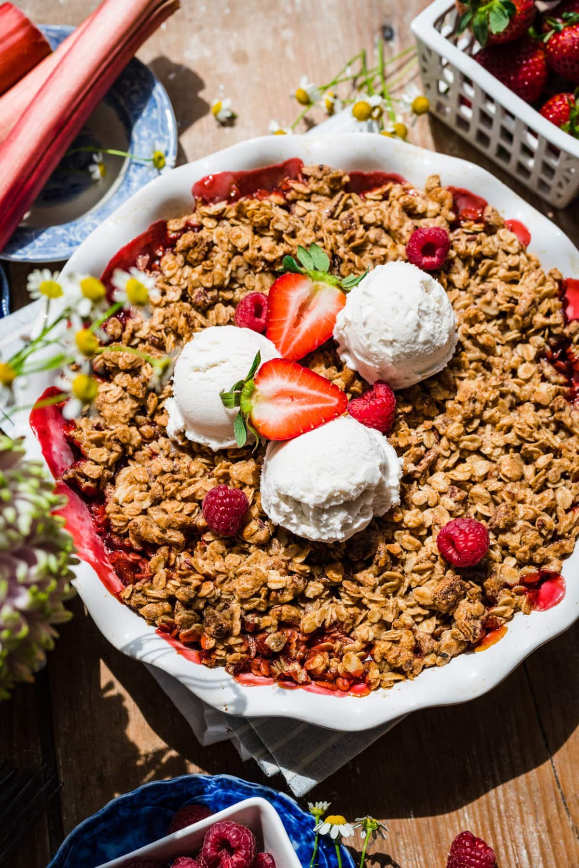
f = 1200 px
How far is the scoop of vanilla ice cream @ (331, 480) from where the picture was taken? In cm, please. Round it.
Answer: About 48cm.
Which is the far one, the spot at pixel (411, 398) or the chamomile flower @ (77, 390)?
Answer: The spot at pixel (411, 398).
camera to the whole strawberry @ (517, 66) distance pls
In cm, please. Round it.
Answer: About 55cm.
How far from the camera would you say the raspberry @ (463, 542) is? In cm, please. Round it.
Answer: About 48cm.
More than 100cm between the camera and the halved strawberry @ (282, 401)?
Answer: No.
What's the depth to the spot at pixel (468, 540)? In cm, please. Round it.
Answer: About 48cm.
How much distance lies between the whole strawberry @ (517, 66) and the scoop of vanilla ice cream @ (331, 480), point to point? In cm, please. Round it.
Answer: About 22cm.
